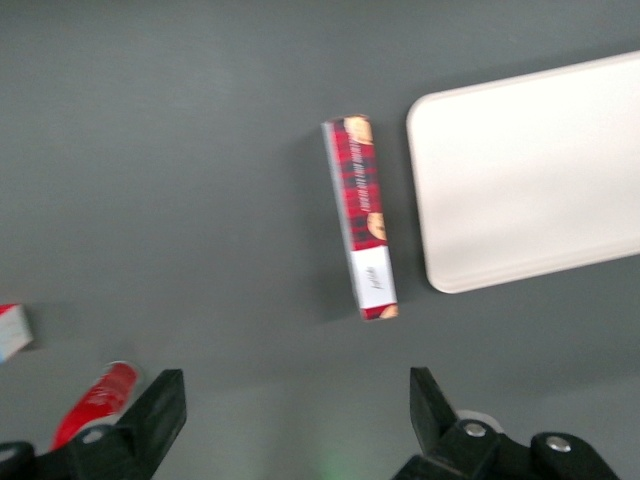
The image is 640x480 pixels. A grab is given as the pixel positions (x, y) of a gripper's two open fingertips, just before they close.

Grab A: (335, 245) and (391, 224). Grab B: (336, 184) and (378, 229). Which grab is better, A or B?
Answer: A

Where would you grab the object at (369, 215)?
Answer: [[334, 225], [386, 215]]

